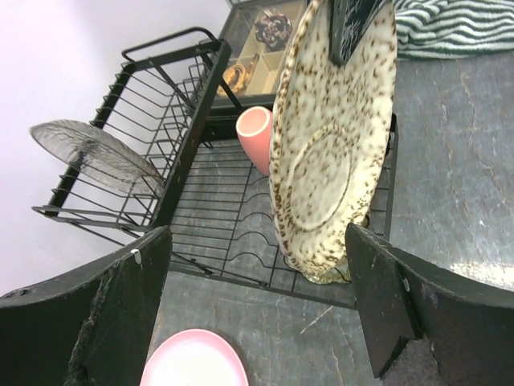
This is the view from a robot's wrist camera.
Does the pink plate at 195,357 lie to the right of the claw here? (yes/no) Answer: No
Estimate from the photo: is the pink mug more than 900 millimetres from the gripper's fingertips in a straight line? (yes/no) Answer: No
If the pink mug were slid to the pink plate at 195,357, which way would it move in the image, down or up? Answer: down
